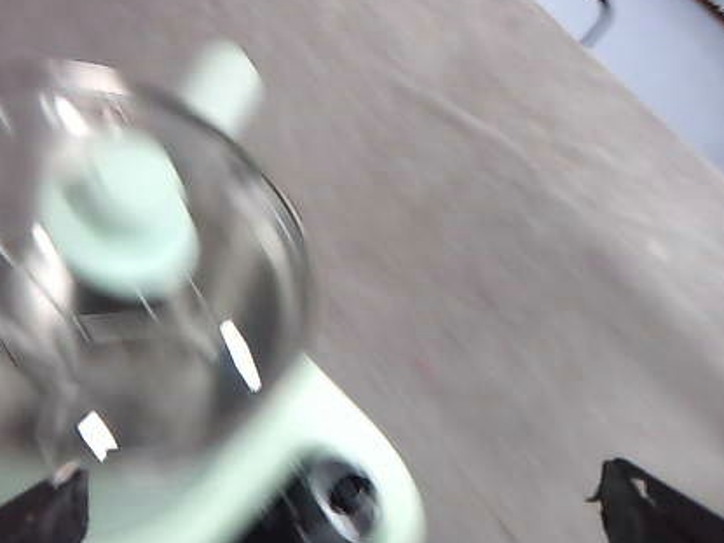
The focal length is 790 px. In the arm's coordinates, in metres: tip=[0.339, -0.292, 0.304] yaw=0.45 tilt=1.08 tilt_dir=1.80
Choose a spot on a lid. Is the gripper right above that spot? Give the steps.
Lid: at (72, 264)
Going straight down, the gripper lands: below the picture
Offset right in the picture ≈ -0.053 m
Offset up in the picture ≈ 0.112 m
Picture right, in the arm's axes = (cos(yaw), sin(yaw)) = (cos(0.45), sin(0.45)) = (0.900, 0.435)
Picture up, in the arm's axes = (-sin(yaw), cos(yaw)) = (-0.435, 0.900)
Move = offset right · picture right + offset up · picture up = -0.053 · (0.900, 0.435) + 0.112 · (-0.435, 0.900) = (-0.096, 0.078) m
Goal = tip + move = (0.339, -0.292) + (-0.096, 0.078) = (0.243, -0.214) m
Length of the move = √((-0.096)² + 0.078²) = 0.124 m
Lined up (within 0.02 m)? 0.124 ≥ 0.02, so no
